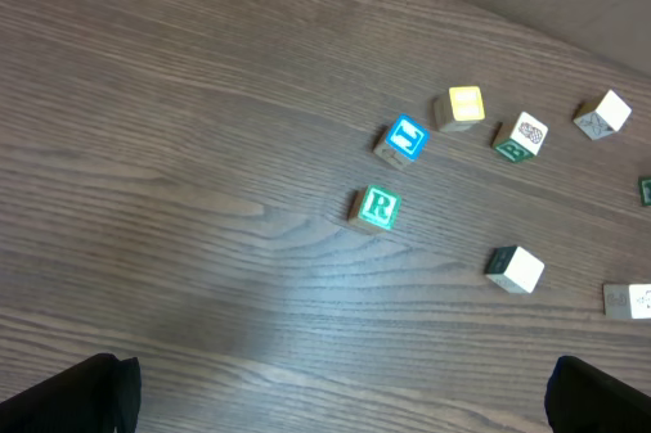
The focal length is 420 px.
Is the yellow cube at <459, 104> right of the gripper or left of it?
Should be right.
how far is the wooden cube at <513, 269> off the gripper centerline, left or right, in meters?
0.161 meters right or so.
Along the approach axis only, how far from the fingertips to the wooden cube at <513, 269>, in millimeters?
234 millimeters in the pointing direction.
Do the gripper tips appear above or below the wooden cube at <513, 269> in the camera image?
In the camera image, the gripper tips are below the wooden cube at <513, 269>.
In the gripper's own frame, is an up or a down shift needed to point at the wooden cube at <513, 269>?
Shift down.
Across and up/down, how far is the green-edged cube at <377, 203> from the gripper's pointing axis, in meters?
You'd move 0.042 meters right and 0.054 meters down.
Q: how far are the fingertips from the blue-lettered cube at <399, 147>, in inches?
The blue-lettered cube at <399, 147> is 10.9 inches away.
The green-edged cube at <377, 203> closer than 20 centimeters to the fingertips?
no
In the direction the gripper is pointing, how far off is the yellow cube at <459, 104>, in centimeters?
Around 30.2 centimeters to go.
